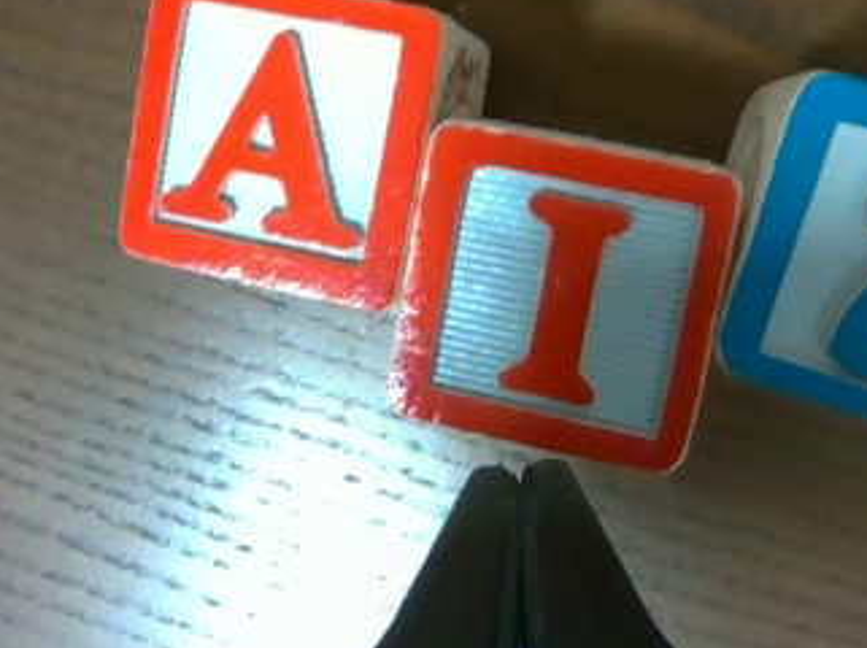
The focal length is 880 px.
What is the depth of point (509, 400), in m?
0.085
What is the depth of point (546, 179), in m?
0.082
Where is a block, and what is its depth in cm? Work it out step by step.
Location: (303, 82)
Edges: (136, 107), (417, 163)
Size in the image = √((417 - 136)² + (163 - 107)²) = 287 px
Real size ≈ 2.9 cm
Distance from the camera = focal length · real size / size in the image = 880 · 2.9 / 287 = 8.9 cm
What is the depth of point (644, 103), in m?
0.111
